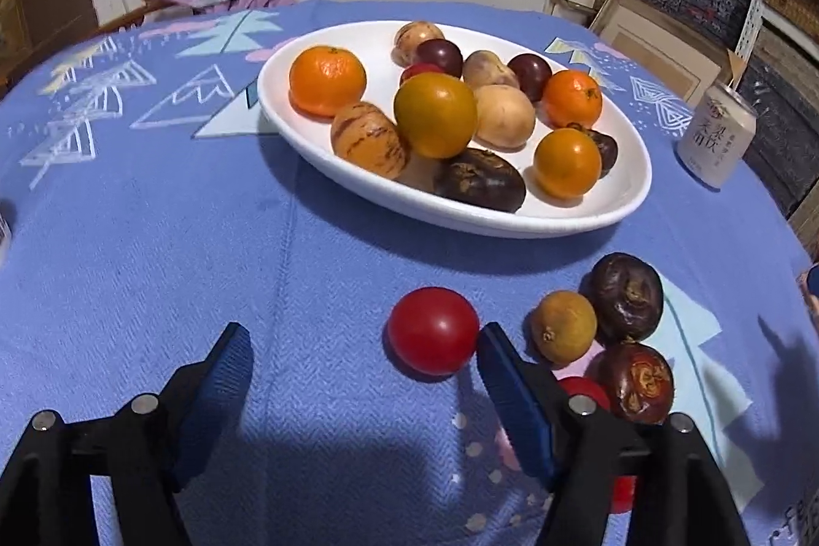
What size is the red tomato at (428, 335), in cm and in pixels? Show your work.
Real span ≈ 2.9 cm
Edge pixels: (403, 361), (465, 299)
Span in the image = √((465 − 403)² + (361 − 299)²) = 88 px
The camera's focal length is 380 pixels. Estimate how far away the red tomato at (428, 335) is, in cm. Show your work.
Distance from the camera = focal length × real span ÷ span in the image = 380 × 2.9 ÷ 88 = 12.5 cm
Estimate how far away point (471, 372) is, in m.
0.131
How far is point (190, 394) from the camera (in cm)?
7.6
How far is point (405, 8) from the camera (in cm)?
42.3
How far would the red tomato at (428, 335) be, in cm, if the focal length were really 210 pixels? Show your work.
Distance from the camera = focal length × real span ÷ span in the image = 210 × 2.9 ÷ 88 = 6.9 cm
